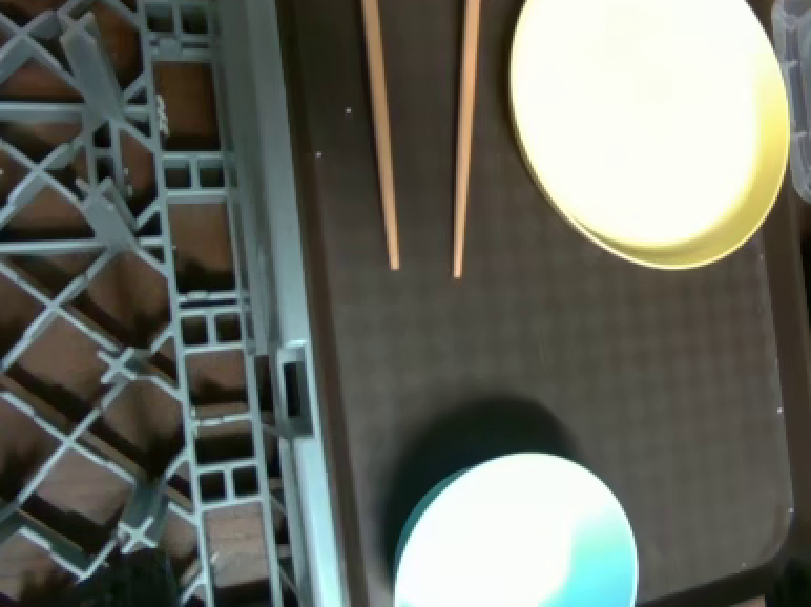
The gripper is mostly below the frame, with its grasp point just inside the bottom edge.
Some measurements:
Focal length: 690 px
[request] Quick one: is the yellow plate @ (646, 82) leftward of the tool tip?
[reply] Nope.
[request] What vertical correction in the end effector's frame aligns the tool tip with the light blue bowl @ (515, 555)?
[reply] Down by 177 mm.
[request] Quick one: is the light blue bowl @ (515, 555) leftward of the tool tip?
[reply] Nope.
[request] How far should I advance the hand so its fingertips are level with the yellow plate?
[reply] About 350 mm.
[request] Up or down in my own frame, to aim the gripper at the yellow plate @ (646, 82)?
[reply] Up.
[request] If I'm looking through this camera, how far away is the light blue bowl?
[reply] About 350 mm.
